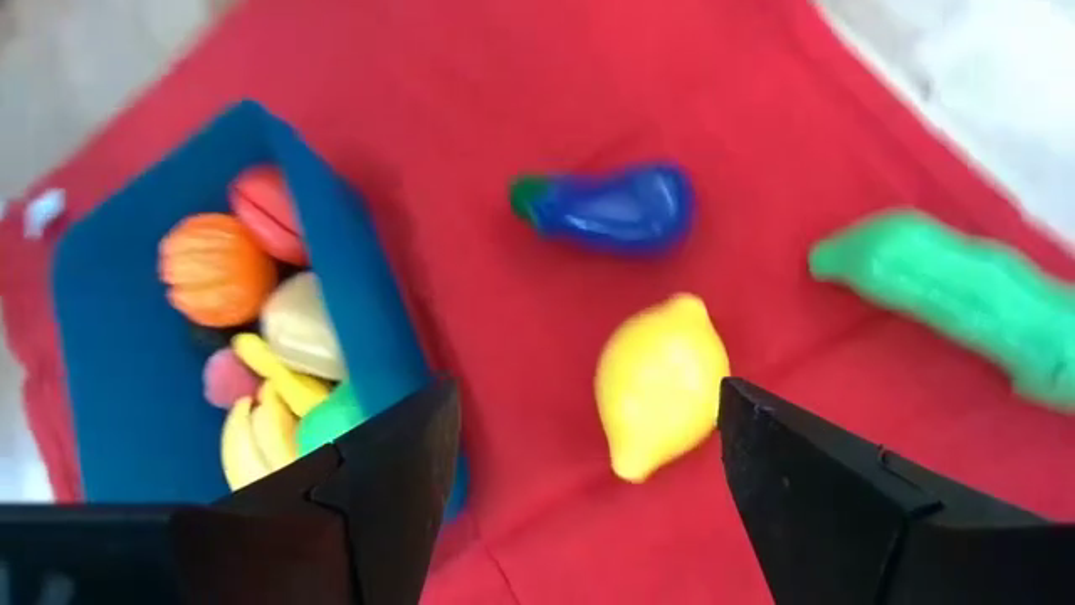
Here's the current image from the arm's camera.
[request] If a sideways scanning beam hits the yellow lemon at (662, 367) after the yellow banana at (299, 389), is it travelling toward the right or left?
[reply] Right.
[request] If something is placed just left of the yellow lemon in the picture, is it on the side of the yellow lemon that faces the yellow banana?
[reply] Yes.
